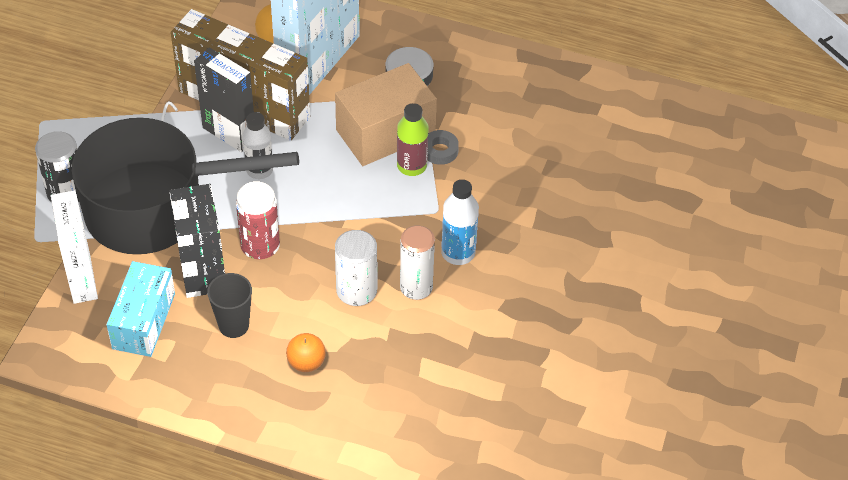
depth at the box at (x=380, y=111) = 2.80 metres.
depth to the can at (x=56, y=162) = 2.69 metres.
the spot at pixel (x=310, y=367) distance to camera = 2.56 metres.
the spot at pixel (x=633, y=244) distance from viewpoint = 2.76 metres.
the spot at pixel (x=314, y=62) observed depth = 2.91 metres.
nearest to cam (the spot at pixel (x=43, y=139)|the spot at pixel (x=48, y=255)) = The spot at pixel (x=43, y=139).
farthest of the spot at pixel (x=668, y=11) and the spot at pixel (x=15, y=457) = The spot at pixel (x=668, y=11).
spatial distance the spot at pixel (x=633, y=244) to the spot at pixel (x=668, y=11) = 1.49 metres.
